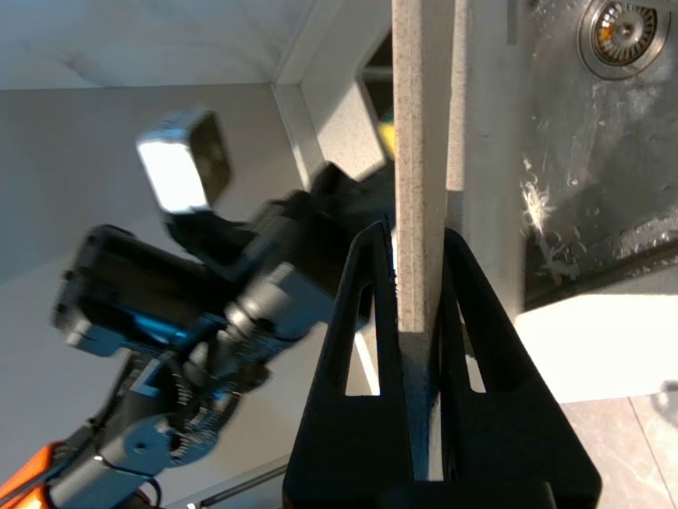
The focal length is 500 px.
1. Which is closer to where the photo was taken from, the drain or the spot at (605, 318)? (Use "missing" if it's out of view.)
spot at (605, 318)
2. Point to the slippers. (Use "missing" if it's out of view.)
missing
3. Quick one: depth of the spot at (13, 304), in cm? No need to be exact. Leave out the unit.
64
